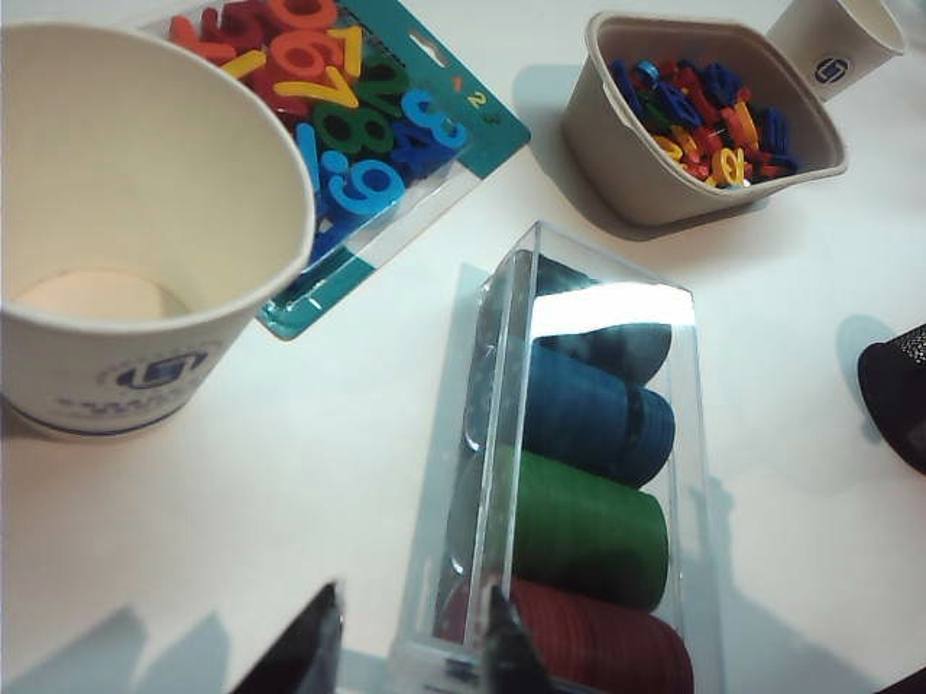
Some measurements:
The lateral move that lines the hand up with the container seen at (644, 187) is 9 cm to the right.
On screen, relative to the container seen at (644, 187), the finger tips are lower.
